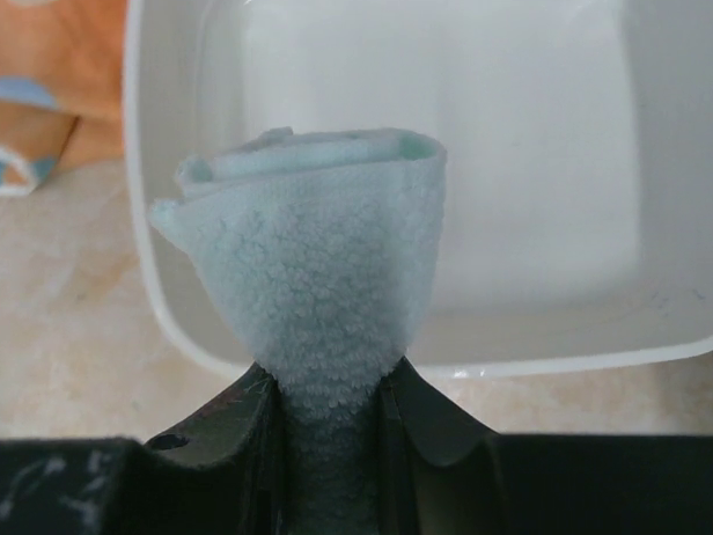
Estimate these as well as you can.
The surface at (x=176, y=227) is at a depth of 0.115 meters.
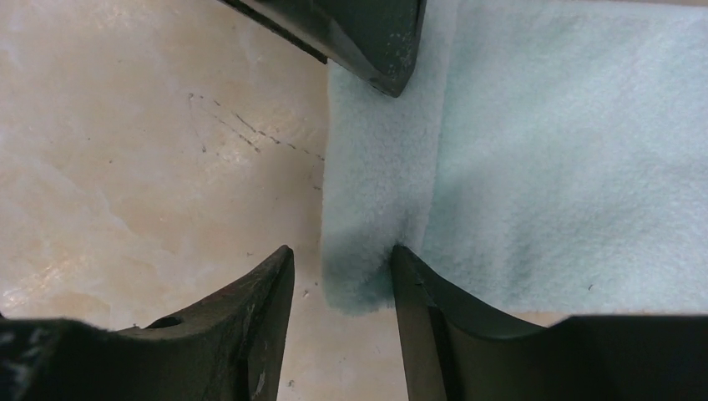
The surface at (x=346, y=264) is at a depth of 0.145 meters.
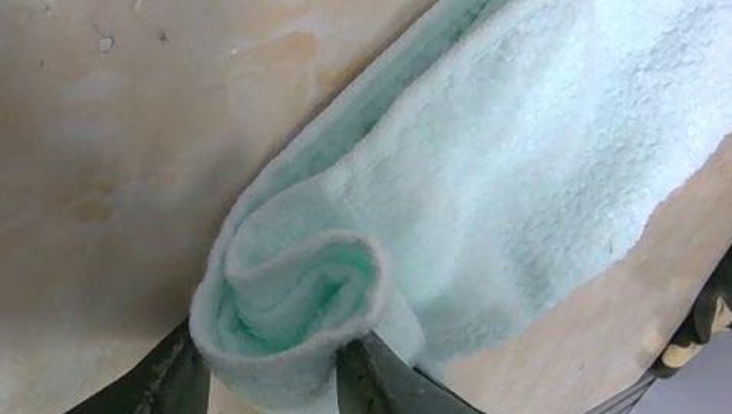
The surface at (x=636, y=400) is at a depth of 0.816 meters.
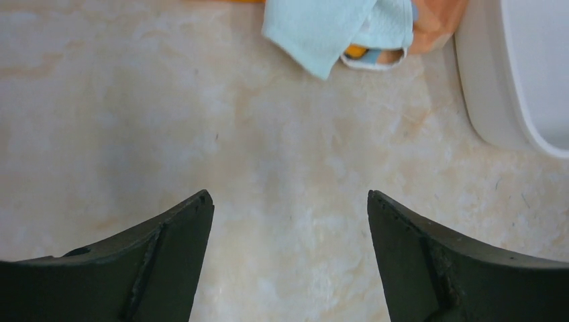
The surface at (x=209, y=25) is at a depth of 0.262 meters.
